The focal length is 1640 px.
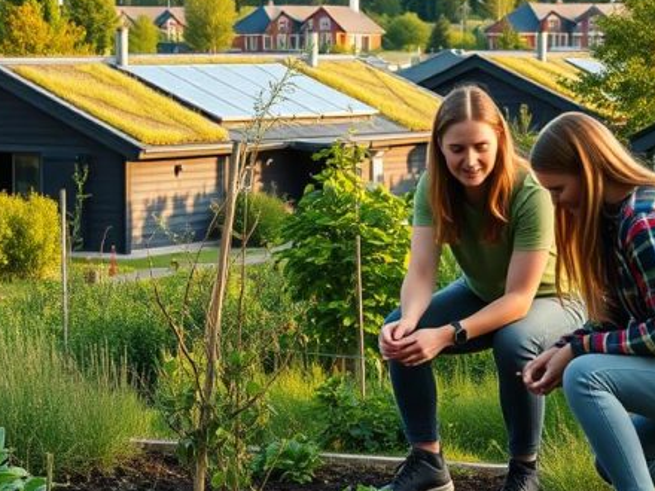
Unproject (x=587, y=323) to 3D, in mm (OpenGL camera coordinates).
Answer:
(882, -265, -5710)

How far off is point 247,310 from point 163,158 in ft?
58.5

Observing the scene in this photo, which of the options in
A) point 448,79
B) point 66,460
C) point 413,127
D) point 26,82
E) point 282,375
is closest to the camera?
point 66,460

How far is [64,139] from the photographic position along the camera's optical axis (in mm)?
28647

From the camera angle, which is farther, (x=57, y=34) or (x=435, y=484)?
(x=57, y=34)

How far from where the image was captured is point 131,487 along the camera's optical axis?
6734mm

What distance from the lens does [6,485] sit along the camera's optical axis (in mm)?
5193

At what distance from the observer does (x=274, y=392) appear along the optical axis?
9.19 m

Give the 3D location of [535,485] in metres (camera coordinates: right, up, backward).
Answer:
(0.75, -0.87, -6.10)

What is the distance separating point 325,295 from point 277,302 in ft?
1.27

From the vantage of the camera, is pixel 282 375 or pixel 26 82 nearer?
pixel 282 375

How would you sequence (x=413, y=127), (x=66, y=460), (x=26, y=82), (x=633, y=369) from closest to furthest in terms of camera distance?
(x=633, y=369), (x=66, y=460), (x=26, y=82), (x=413, y=127)

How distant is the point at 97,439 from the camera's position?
22.9 ft

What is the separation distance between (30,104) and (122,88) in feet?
7.63

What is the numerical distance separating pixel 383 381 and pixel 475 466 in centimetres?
282

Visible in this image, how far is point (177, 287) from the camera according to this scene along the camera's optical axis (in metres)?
13.6

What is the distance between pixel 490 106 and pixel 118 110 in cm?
2319

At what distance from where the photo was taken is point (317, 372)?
414 inches

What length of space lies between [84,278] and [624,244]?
9.61 m

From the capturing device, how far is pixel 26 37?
48.2 meters

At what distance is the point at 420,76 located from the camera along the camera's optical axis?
157ft

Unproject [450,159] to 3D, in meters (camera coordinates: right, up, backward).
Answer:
(0.43, 0.30, -5.81)

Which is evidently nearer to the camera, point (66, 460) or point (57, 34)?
point (66, 460)
